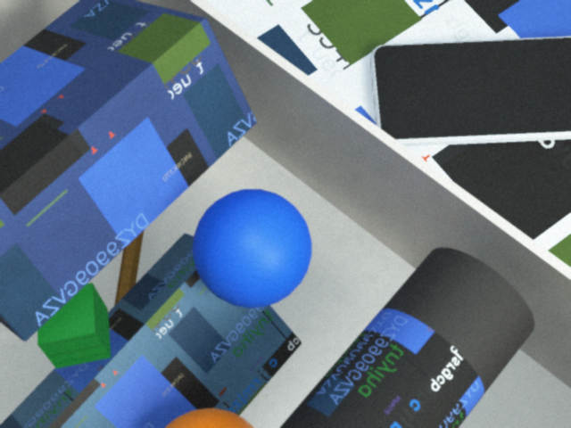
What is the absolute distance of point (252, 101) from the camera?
1.708 feet

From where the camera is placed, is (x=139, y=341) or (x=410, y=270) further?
(x=410, y=270)

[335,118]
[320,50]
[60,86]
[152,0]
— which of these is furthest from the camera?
[320,50]

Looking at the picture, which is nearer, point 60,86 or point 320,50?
point 60,86

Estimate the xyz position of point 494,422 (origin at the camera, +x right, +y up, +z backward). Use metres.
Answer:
(0.115, -0.115, -0.506)

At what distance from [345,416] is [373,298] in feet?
0.520

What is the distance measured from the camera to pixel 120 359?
0.440 metres

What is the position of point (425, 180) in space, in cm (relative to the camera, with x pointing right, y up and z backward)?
(6.7, 1.6, -44.2)

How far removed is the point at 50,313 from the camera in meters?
0.415

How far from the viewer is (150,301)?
458 mm

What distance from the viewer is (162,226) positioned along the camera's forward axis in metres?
0.553

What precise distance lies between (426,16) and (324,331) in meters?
0.228

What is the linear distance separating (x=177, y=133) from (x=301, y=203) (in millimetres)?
141

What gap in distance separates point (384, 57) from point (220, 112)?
0.179 meters

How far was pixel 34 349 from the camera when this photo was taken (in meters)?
0.524

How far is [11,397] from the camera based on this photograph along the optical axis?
1.686 feet

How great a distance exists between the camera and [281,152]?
1.806 feet
